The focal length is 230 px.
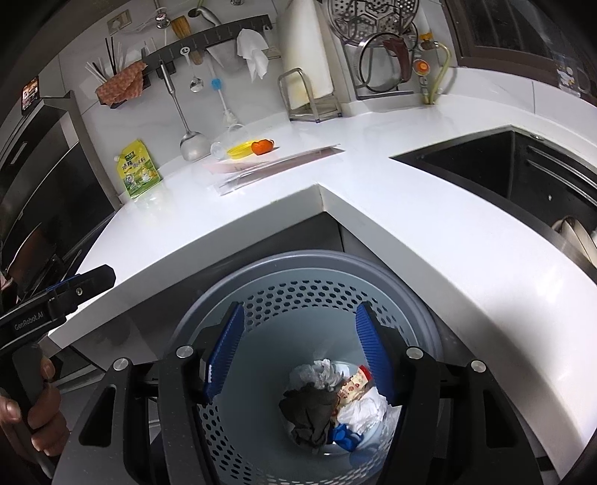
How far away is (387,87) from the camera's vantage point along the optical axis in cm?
46.8

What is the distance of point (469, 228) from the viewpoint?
12.5cm

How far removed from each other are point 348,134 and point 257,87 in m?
0.466

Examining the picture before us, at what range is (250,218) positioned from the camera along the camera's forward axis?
0.228 m

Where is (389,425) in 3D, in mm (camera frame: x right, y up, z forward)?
(136, -261, 256)

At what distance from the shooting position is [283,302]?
0.294 meters

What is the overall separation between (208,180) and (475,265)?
0.412 metres

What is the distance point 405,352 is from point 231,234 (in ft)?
0.653

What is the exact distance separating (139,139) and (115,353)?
0.652 m

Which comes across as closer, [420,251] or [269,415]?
[420,251]

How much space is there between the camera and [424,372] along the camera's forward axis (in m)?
0.063

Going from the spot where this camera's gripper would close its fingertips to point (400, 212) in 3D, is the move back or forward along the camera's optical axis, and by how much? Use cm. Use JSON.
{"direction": "forward", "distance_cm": 2.9}

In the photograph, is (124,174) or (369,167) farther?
(124,174)

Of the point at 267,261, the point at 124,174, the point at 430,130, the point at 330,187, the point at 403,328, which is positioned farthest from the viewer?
the point at 124,174

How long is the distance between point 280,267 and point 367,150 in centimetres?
19.3

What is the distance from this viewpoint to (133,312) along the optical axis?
234mm

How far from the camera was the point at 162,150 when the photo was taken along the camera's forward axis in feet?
1.972

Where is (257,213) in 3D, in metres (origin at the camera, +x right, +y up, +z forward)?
(-0.044, 0.041, 0.228)

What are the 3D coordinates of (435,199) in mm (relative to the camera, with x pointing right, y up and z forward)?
(110, 45, 159)

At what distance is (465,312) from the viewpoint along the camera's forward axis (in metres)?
0.099

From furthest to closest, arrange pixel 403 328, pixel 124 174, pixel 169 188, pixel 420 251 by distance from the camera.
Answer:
pixel 124 174 → pixel 169 188 → pixel 403 328 → pixel 420 251

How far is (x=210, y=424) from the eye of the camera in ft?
0.639

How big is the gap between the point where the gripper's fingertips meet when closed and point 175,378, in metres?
0.082

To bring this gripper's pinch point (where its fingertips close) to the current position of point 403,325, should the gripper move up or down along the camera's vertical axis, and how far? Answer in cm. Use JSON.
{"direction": "down", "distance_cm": 2.8}

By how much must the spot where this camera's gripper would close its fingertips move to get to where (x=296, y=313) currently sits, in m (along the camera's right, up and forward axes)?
(-0.006, -0.045, 0.178)

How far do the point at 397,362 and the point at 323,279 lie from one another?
186 mm

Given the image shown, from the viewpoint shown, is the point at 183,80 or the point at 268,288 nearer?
the point at 268,288
